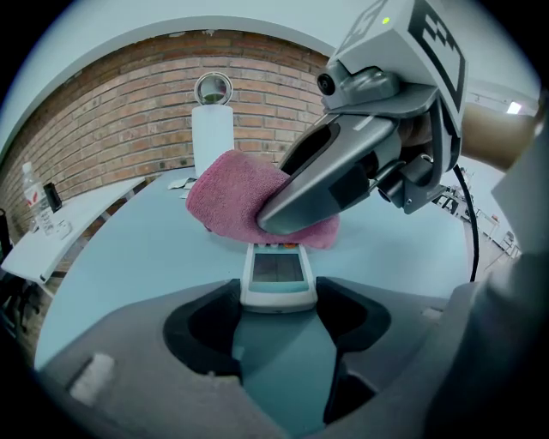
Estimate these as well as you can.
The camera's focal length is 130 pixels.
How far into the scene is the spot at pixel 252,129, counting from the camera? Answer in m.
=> 0.55 meters
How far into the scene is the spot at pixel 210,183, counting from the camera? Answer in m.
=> 0.10 meters
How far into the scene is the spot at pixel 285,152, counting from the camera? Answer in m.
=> 0.66 meters
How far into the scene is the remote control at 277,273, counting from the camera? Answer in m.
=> 0.10 meters
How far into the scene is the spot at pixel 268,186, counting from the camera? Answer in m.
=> 0.11 meters
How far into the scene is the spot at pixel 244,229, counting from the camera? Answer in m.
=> 0.11 meters
